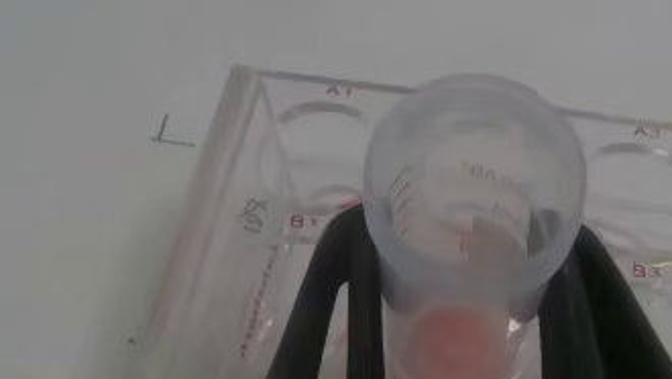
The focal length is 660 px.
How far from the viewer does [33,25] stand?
28.6 centimetres

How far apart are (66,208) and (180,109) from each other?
0.054 meters

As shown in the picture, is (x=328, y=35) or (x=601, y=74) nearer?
(x=601, y=74)

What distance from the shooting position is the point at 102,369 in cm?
20.5

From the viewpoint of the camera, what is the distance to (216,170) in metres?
0.240

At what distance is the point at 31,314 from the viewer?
0.217 meters

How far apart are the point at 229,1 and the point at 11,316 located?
0.486 ft

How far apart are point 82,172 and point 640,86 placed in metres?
0.207

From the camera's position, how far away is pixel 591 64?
25.3 centimetres

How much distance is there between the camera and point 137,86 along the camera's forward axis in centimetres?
26.5

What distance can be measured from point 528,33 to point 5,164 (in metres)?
0.202

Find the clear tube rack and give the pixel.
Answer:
(245, 274)

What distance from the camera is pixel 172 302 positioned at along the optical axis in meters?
0.214

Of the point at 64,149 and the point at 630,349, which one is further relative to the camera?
the point at 64,149

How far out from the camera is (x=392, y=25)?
0.272 meters

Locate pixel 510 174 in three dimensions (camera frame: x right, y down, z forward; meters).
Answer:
(0.029, -0.002, 0.110)

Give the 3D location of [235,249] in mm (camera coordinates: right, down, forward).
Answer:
(-33, 20, 223)

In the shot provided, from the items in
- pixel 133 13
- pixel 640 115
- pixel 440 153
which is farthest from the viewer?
pixel 133 13
